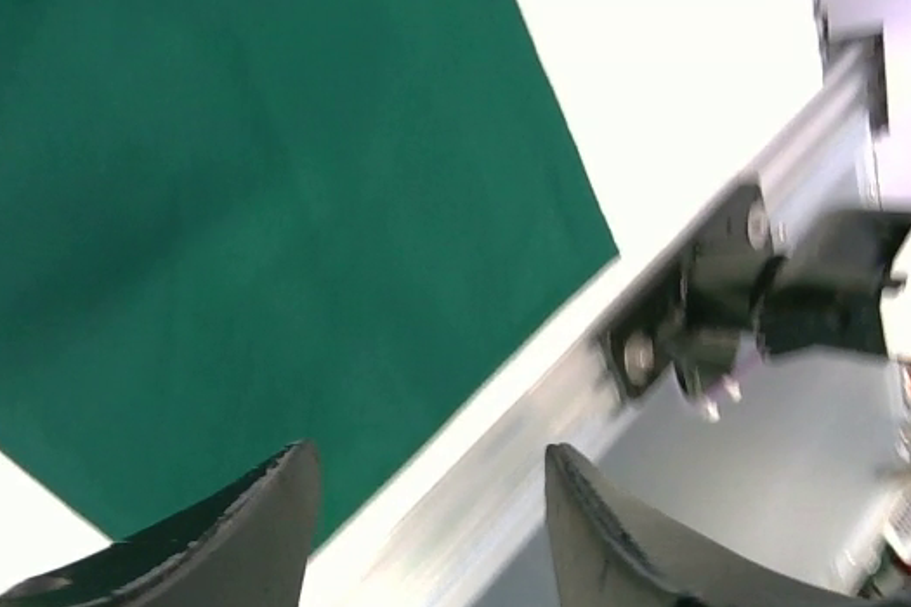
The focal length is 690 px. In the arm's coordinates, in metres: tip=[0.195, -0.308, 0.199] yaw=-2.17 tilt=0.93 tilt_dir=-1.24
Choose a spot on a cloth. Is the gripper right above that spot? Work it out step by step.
Cloth: pixel (217, 195)
Where the gripper would land: (188, 351)
Offset right in the image ≈ 0.016 m
Offset up in the image ≈ 0.065 m
Image right, in the arm's axes = (cos(yaw), sin(yaw)) = (cos(-2.17), sin(-2.17)) = (-0.564, -0.826)
Image up, in the arm's axes = (-sin(yaw), cos(yaw)) = (0.826, -0.564)
Move = offset right × image right + offset up × image up = 0.016 × (-0.564, -0.826) + 0.065 × (0.826, -0.564) = (0.045, -0.050) m
New position = tip + move = (0.195, -0.308) + (0.045, -0.050) = (0.240, -0.358) m
Distance to move = √(0.045² + (-0.050)²) = 0.067 m
Lined up (within 0.02 m)? 0.067 ≥ 0.02, so no
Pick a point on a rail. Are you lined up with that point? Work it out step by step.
Rail: pixel (478, 507)
Where the gripper would land: (188, 351)
Offset right in the image ≈ 0.165 m
Offset up in the image ≈ -0.110 m
Image right, in the arm's axes = (cos(yaw), sin(yaw)) = (cos(-2.17), sin(-2.17)) = (-0.564, -0.826)
Image up, in the arm's axes = (-sin(yaw), cos(yaw)) = (0.826, -0.564)
Move = offset right × image right + offset up × image up = 0.165 × (-0.564, -0.826) + (-0.110) × (0.826, -0.564) = (-0.184, -0.074) m
New position = tip + move = (0.195, -0.308) + (-0.184, -0.074) = (0.011, -0.382) m
Distance to move = √((-0.184)² + (-0.074)²) = 0.198 m
Lined up (within 0.02 m)? 0.198 ≥ 0.02, so no
